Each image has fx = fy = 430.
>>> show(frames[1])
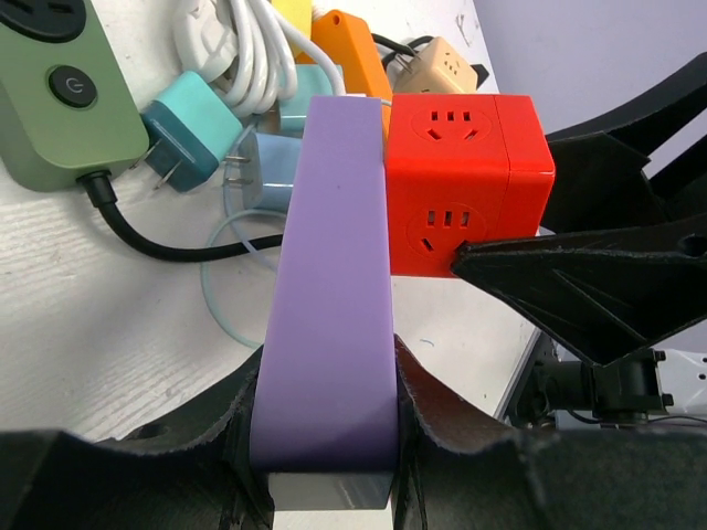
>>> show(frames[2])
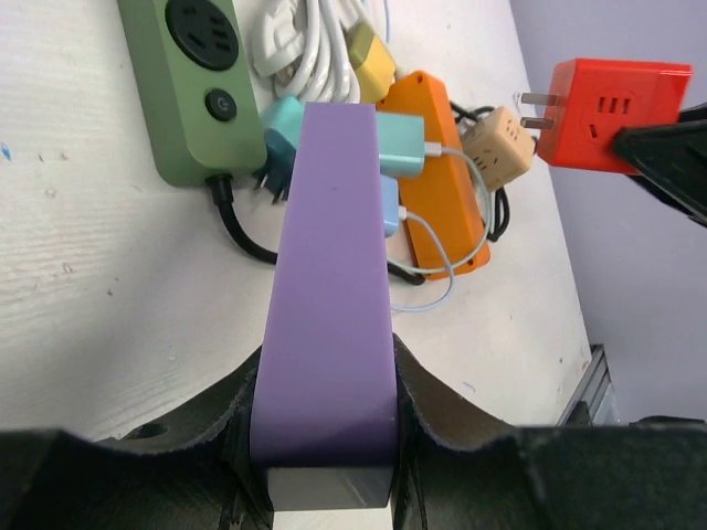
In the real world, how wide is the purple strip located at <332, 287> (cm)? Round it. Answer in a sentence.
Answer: The true width of the purple strip located at <332, 287> is 3 centimeters.
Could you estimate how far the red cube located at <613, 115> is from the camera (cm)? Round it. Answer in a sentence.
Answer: The distance from the camera to the red cube located at <613, 115> is 23 centimeters.
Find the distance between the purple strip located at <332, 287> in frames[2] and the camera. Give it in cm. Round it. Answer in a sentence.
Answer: The purple strip located at <332, 287> in frames[2] sits 11 centimeters from the camera.
